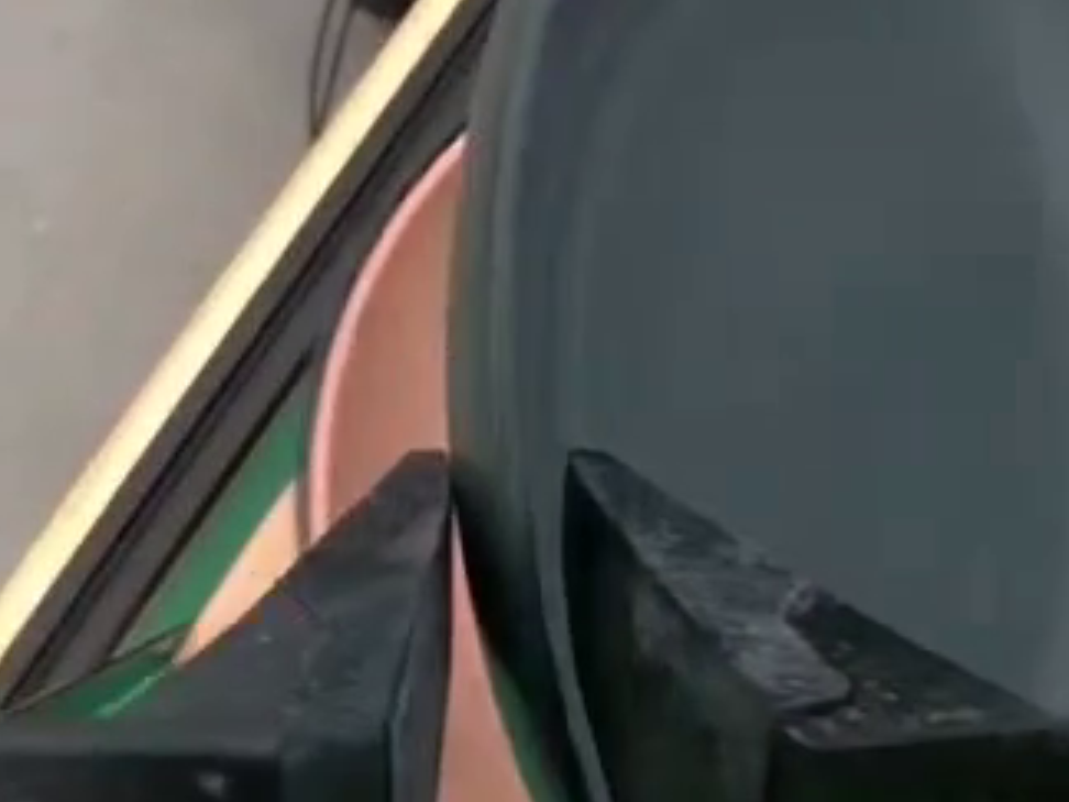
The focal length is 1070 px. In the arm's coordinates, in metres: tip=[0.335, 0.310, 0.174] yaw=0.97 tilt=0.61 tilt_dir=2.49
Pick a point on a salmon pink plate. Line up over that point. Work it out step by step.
Salmon pink plate: at (390, 354)
Spot straight below the gripper: (516, 517)
Offset right in the image ~ -0.012 m
Offset up in the image ~ 0.045 m
Image right, in the arm's axes = (cos(yaw), sin(yaw)) = (cos(0.97), sin(0.97)) = (0.565, 0.825)
Image up, in the arm's axes = (-sin(yaw), cos(yaw)) = (-0.825, 0.565)
Move = offset right * image right + offset up * image up = -0.012 * (0.565, 0.825) + 0.045 * (-0.825, 0.565) = (-0.044, 0.016) m
New position = tip + move = (0.335, 0.310) + (-0.044, 0.016) = (0.291, 0.326) m
Distance to move = sqrt((-0.044)**2 + 0.016**2) = 0.047 m
Lined up to begin with (within 0.02 m)? 0.047 >= 0.02, so no
